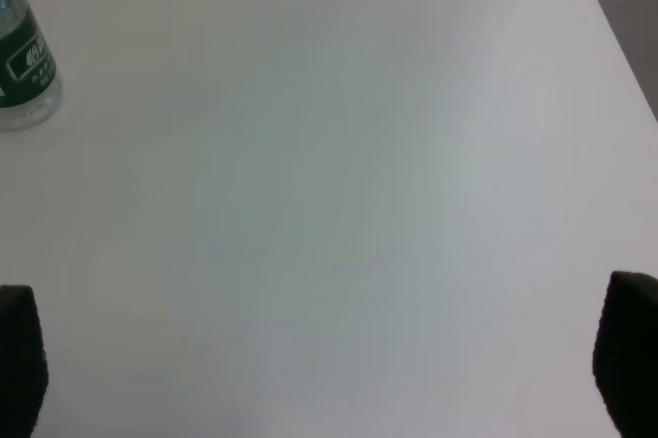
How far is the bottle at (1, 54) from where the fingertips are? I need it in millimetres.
330
